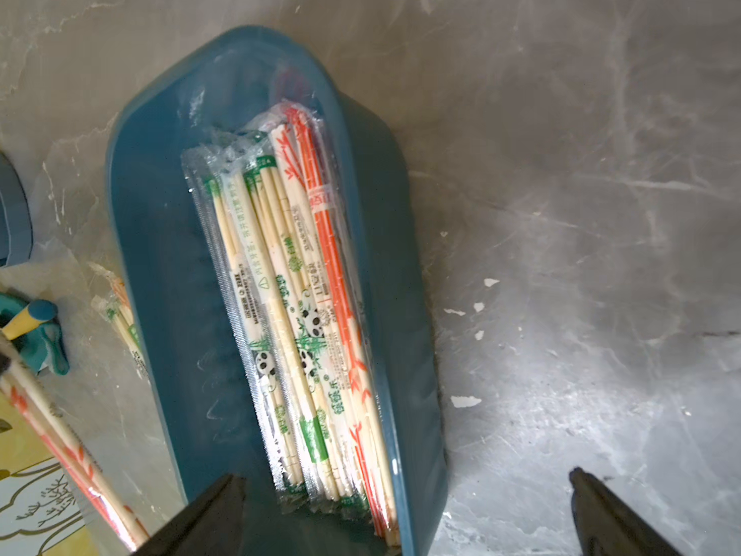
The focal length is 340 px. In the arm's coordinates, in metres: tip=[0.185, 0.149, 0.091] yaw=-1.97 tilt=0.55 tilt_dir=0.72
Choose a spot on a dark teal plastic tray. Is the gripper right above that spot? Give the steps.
Dark teal plastic tray: at (307, 554)
Going straight down, the gripper lands at: (480, 368)
Gap right in the picture ≈ -0.080 m
Gap up in the picture ≈ -0.108 m
Picture right, in the arm's axes = (cos(yaw), sin(yaw)) = (cos(-1.97), sin(-1.97)) = (-0.389, -0.921)
Picture up, in the arm's axes = (-sin(yaw), cos(yaw)) = (0.921, -0.389)
Move = gap right × picture right + gap up × picture up = -0.080 × (-0.389, -0.921) + (-0.108) × (0.921, -0.389) = (-0.068, 0.116) m
Target = tip + move = (0.185, 0.149) + (-0.068, 0.116) = (0.117, 0.265) m
Length of the move = √((-0.068)² + 0.116²) = 0.134 m
Lined up (within 0.02 m)? 0.134 ≥ 0.02, so no
